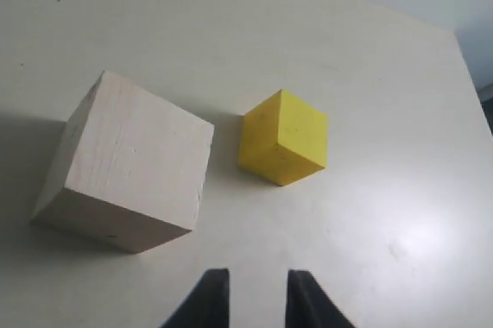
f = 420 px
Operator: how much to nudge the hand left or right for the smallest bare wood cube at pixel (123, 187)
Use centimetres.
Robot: left 7.9
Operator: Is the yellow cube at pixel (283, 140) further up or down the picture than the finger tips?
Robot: up
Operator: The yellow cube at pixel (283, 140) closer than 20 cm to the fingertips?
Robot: no
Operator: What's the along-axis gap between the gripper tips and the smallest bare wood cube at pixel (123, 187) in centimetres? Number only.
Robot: 12.7
